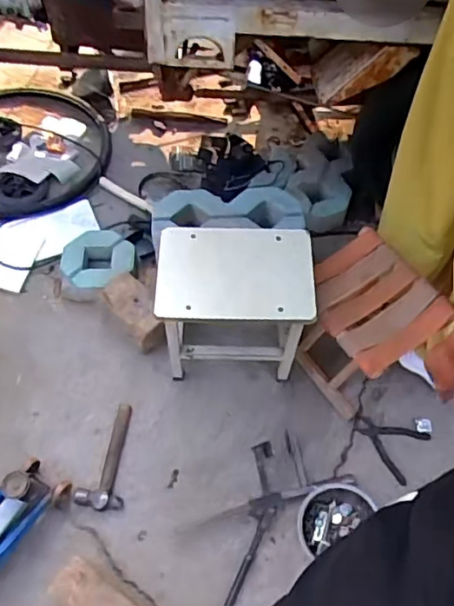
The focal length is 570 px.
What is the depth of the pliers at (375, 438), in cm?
138.8
